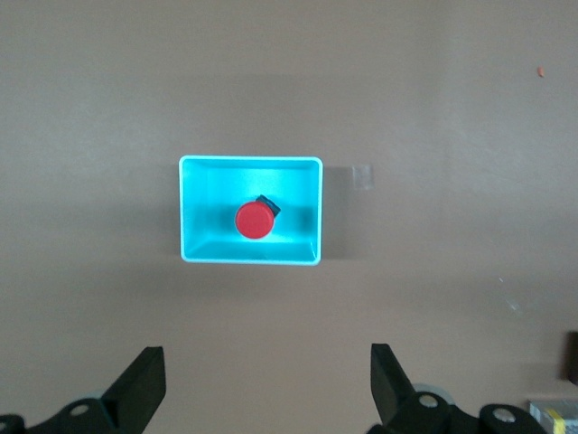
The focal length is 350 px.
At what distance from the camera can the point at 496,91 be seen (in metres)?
0.396

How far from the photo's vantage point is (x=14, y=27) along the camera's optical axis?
40.9cm

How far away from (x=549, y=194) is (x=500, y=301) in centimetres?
14.0

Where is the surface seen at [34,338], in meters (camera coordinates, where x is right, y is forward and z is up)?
(-0.343, 0.463, -0.157)

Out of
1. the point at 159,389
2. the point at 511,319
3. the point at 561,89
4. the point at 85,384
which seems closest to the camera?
the point at 159,389

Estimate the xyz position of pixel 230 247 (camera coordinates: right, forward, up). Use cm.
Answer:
(-7.2, 41.6, -3.1)

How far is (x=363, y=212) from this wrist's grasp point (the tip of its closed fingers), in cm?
28.5

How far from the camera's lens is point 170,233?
1.431ft

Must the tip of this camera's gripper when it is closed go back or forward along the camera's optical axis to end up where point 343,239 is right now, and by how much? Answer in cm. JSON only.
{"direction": "forward", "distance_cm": 26.4}

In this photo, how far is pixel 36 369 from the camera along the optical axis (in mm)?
470

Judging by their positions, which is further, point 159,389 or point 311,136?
point 311,136

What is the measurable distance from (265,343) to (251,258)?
0.139 metres

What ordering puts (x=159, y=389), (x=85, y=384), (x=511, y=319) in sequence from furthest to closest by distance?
(x=85, y=384) > (x=511, y=319) > (x=159, y=389)

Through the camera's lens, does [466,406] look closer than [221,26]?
No

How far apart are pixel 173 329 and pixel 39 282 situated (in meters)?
0.186

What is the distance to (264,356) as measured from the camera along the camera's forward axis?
0.453 metres

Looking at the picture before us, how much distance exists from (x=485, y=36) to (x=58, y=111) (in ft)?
1.662

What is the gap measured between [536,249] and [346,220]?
0.233m

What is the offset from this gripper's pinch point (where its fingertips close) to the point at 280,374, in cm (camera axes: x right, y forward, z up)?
(-0.5, 29.2, -13.9)

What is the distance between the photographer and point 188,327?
0.452 meters

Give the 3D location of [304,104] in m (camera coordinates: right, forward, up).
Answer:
(0.015, 0.408, 0.136)

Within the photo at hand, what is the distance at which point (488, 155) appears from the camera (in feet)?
1.334

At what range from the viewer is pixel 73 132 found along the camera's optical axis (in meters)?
0.423

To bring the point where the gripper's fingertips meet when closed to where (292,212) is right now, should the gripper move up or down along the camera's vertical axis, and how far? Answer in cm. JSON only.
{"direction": "up", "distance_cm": 7.3}

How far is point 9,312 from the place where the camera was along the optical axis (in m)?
0.459

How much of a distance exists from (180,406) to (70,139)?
1.219ft

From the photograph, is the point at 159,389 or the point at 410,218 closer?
the point at 159,389
